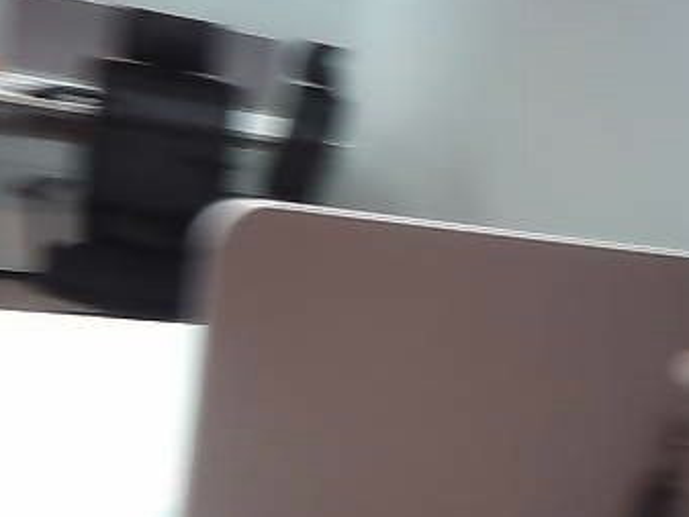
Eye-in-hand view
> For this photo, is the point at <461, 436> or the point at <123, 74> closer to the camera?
the point at <461, 436>
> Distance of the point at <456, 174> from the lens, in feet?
10.2 ft
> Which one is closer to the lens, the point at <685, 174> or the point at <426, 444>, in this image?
the point at <426, 444>
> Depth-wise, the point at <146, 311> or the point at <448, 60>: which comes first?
the point at <146, 311>
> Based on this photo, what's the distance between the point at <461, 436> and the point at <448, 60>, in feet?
8.8 ft
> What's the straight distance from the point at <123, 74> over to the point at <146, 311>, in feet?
2.3 ft
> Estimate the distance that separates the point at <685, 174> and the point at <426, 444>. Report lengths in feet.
5.1 ft
